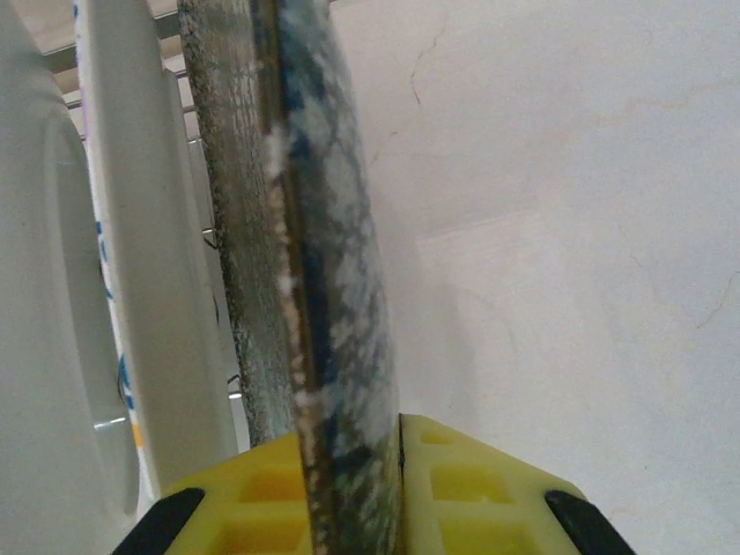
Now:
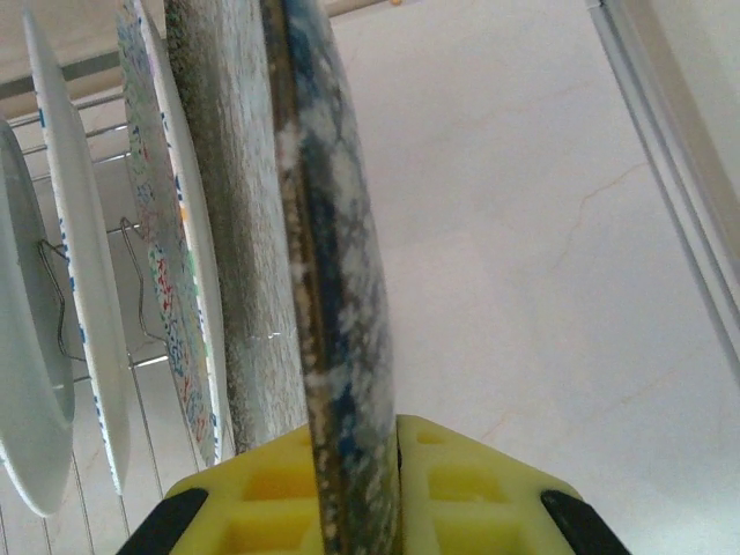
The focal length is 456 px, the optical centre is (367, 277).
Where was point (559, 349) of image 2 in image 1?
[697, 440]
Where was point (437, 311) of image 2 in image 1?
[533, 373]
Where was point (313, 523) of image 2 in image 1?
on the gripper
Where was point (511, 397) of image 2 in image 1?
[624, 494]
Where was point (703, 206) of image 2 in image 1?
out of view
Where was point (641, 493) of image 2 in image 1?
out of view
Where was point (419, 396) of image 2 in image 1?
hidden
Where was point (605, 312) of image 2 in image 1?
out of view
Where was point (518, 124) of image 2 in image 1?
[668, 126]
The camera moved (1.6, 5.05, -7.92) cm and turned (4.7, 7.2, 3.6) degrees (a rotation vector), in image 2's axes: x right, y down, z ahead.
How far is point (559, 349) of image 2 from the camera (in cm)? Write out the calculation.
In image 1: (697, 440)
Lens distortion: small
Corrected for the turn = (697, 440) rotated by (-4.7, -7.2, -3.6) degrees = (635, 450)
Shift in y = 450 − 349 = 101 px
Pixels from centre = 450 − 277 = 173 px
Depth = (focal length × move down − pixels from centre × move ahead) / shift = (456 × 5.05 − 173 × (-7.92)) / 101 = (2302.8 − (-1370.16)) / 101 = 3672.96 / 101 = 36.4 cm
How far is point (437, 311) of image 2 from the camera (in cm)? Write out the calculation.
In image 1: (533, 373)
Lens distortion: small
Corrected for the turn = (533, 373) rotated by (-4.7, -7.2, -3.6) degrees = (480, 400)
Shift in y = 400 − 311 = 89 px
Pixels from centre = 400 − 277 = 123 px
Depth = (focal length × move down − pixels from centre × move ahead) / shift = (456 × 5.05 − 123 × (-7.92)) / 89 = (2302.8 − (-974.16)) / 89 = 3276.96 / 89 = 36.8 cm
